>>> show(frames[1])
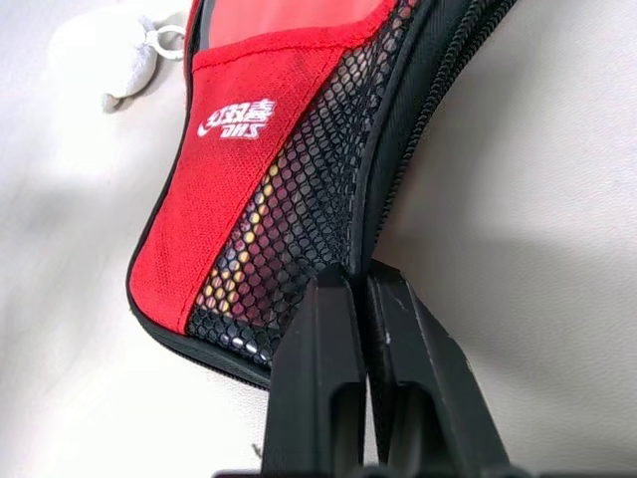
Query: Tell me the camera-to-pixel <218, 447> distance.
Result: 13.4 centimetres
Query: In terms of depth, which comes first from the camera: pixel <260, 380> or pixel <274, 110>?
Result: pixel <260, 380>
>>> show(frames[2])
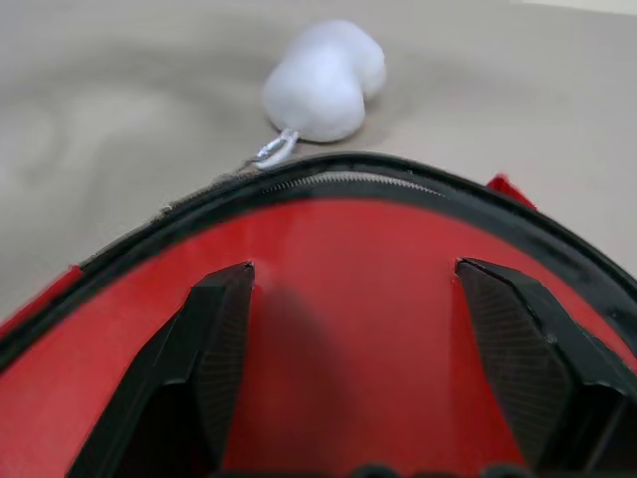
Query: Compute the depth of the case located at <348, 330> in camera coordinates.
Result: 10.0 centimetres
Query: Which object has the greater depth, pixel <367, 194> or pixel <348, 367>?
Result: pixel <367, 194>
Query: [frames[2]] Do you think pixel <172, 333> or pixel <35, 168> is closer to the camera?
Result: pixel <172, 333>
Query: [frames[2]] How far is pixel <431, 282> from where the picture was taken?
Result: 11.1 centimetres
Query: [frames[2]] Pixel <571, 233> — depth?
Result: 11.4 centimetres
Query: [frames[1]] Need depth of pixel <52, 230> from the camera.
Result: 24.3 centimetres
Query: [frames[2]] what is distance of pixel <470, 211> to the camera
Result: 12.7 centimetres
